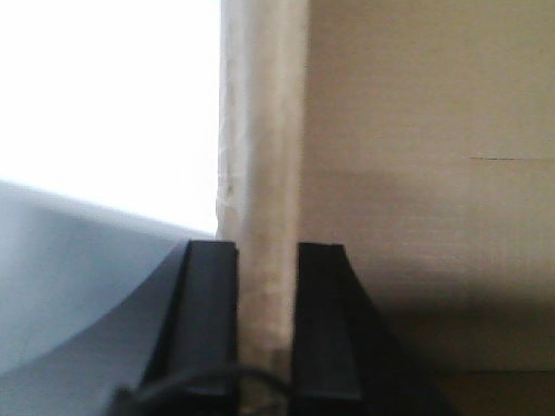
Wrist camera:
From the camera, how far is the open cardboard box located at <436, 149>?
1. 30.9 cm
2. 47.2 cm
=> 1
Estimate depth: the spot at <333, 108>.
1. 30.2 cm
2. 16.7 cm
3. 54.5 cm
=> 1
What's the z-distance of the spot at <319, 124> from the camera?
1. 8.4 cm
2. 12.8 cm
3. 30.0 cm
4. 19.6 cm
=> 3
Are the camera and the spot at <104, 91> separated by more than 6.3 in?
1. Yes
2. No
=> 1
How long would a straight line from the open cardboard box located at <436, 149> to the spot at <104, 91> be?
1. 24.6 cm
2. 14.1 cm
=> 1
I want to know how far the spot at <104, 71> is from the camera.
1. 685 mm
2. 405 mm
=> 2
